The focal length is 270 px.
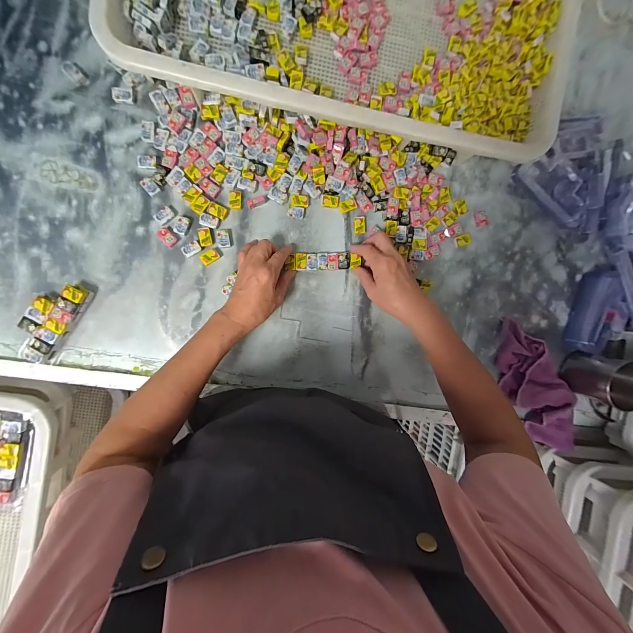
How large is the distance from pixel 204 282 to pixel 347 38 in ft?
1.353

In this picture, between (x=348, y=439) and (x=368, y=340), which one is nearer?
(x=348, y=439)

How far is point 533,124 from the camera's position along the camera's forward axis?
432mm

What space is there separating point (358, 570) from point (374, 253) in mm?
331

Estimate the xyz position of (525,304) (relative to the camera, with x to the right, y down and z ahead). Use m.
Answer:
(0.371, -0.021, 0.487)

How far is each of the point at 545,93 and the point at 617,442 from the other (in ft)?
1.939

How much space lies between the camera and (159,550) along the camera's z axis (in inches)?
7.69

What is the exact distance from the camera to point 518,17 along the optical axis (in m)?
0.411

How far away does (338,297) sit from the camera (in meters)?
0.453

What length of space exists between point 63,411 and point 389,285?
0.560 meters

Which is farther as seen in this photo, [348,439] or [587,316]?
[587,316]

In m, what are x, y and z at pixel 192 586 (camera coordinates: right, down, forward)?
(-0.080, 0.174, 0.177)

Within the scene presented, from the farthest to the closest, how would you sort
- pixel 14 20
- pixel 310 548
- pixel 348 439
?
pixel 14 20, pixel 348 439, pixel 310 548

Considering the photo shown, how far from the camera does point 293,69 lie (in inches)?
15.02

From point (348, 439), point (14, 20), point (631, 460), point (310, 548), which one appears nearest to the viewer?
point (310, 548)

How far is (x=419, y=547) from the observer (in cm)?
20.6

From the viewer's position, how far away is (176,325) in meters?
0.426

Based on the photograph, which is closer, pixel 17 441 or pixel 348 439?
pixel 348 439

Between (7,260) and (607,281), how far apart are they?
3.120ft

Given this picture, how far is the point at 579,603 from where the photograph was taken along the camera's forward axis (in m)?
0.191

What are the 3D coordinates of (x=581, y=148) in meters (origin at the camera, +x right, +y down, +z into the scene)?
(0.467, -0.297, 0.484)

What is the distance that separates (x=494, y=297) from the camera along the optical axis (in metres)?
0.480

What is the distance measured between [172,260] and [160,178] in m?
0.119
